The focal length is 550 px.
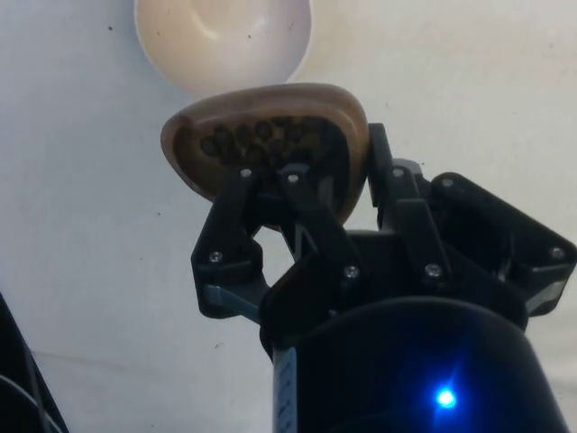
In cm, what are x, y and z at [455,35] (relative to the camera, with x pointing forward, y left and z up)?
(43.1, -12.9, 14.9)

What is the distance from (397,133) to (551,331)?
37.1cm

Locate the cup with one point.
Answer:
[270,117]

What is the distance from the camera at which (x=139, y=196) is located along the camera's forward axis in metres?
0.517

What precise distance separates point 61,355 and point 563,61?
2.022ft

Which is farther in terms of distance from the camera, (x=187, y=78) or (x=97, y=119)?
(x=97, y=119)

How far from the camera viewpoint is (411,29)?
0.426 metres

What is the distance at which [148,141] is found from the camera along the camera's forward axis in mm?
479

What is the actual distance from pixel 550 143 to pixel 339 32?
225mm

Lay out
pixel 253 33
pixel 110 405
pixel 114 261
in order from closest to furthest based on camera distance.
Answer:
pixel 253 33
pixel 114 261
pixel 110 405

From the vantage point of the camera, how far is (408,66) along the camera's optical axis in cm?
44.6

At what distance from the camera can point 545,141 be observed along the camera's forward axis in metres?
0.499

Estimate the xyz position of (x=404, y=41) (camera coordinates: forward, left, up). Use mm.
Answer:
(432, -89, 145)

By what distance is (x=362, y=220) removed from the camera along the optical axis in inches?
21.66

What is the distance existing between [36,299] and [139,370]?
0.163m

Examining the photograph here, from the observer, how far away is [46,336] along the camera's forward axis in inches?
25.31

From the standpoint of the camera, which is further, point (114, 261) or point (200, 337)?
point (200, 337)

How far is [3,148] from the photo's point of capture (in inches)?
18.78
